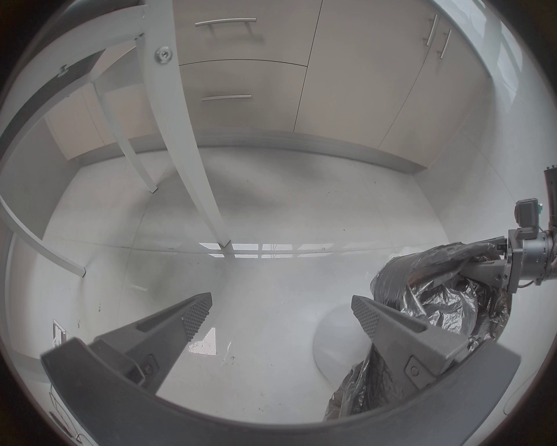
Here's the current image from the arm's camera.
Operator: How much distance separates the camera from point (374, 122) in cm? Answer in JSON.
Robot: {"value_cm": 43.7}
Operator: Give the range difference of point (357, 280) relative to point (257, 325). Give it in cm. Answer in JSON.
Robot: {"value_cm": 7.9}
Operator: Identify whichever of point (391, 146) and point (193, 174) lies farther from the camera. Answer in JSON.
Robot: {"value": "point (391, 146)"}
Operator: How far back from the lens is point (295, 141) in cm? Answer in JSON.
Robot: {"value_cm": 57.8}
Operator: Checking: how far is point (191, 169) from my camera right now in cm? Answer in JSON.
Robot: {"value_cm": 16.1}
